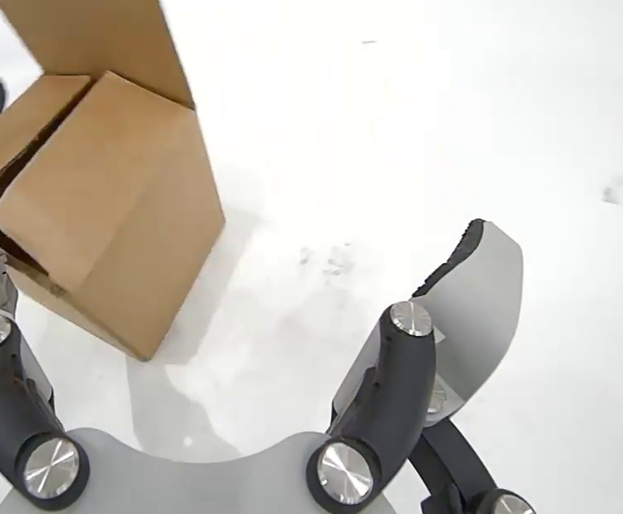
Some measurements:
From the lens, the carton near (x=112, y=211) is about 11.4 cm away.
Of pixel (x=270, y=324) and pixel (x=191, y=497), the camera is farther from pixel (x=270, y=324).
The carton near (x=112, y=211) and pixel (x=374, y=115) are 17.1 cm apart.
